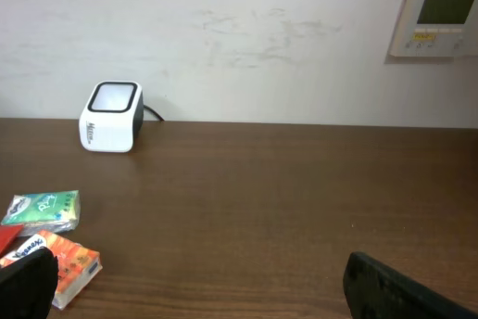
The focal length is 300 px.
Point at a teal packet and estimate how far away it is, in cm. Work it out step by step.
Position in the image: (48, 210)
Endpoints: (5, 216), (79, 211)
Size in pixels = sqrt((79 - 5)^2 + (216 - 211)^2) = 74 px
True size: about 7.9 cm
Depth = focal length * true size / size in pixels = 300 * 7.9 / 74 = 32.0 cm
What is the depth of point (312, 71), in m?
0.576
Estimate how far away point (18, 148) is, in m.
0.519
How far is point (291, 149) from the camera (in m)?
0.525
